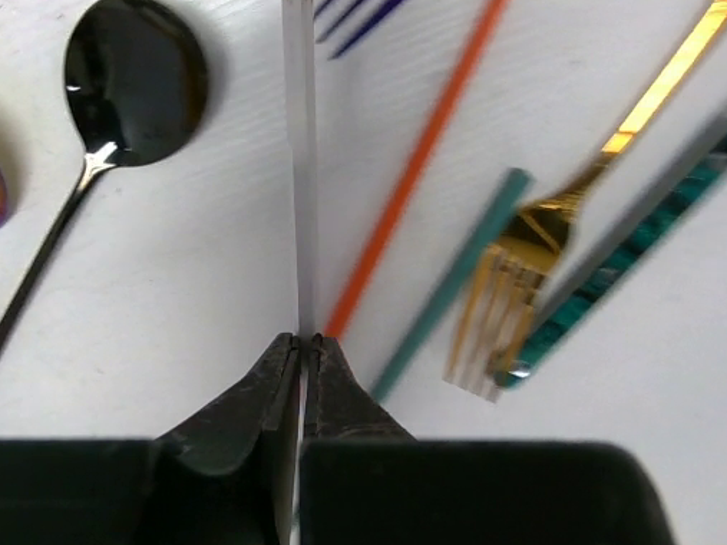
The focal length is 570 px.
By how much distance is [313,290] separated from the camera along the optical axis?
195 mm

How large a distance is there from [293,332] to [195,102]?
9.0cm

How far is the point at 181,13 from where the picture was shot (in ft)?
0.500

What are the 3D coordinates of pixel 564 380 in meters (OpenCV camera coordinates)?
(0.080, 0.043, 0.228)

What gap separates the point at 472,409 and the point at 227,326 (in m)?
0.105

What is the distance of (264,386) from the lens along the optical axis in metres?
0.103

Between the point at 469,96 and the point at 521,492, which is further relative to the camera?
the point at 469,96

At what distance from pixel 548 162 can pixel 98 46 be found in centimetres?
13.6

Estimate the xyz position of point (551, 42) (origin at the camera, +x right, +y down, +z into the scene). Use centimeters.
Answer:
(5.4, -6.6, 16.6)

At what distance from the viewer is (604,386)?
23.1cm

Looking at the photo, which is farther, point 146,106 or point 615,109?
point 615,109

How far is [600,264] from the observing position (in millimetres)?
195

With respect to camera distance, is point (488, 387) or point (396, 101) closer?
point (396, 101)

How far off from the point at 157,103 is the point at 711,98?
0.164 m

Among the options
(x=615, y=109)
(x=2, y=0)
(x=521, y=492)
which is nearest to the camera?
(x=521, y=492)

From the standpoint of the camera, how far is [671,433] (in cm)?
24.7

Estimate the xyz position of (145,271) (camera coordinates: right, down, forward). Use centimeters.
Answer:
(-7.5, 0.0, 18.9)

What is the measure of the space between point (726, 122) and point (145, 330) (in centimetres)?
20.2

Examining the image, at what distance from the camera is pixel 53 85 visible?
0.158m

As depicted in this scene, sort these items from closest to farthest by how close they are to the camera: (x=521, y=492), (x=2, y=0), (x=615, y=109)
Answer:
(x=521, y=492)
(x=2, y=0)
(x=615, y=109)

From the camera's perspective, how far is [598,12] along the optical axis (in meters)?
0.164

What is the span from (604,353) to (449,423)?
0.218 ft

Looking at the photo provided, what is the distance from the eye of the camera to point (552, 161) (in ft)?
0.602
